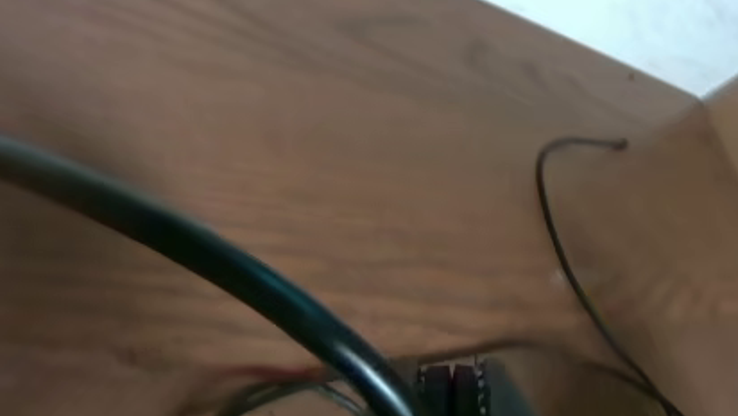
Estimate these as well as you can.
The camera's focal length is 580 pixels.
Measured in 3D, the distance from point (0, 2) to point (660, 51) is 73.3 centimeters.
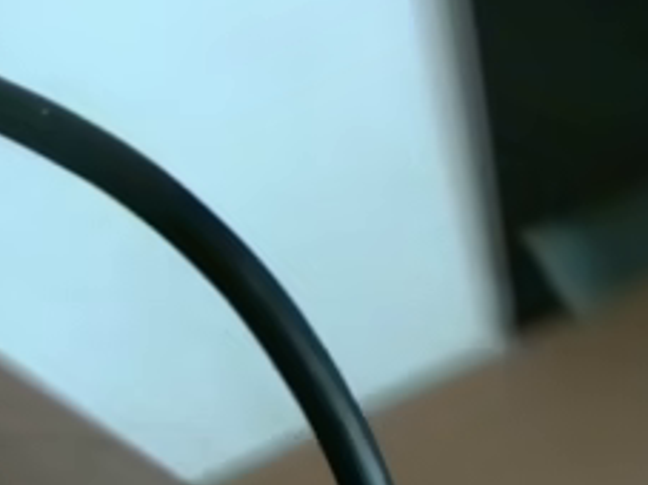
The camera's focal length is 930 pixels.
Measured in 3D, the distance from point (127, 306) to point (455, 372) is 41.6 centimeters.
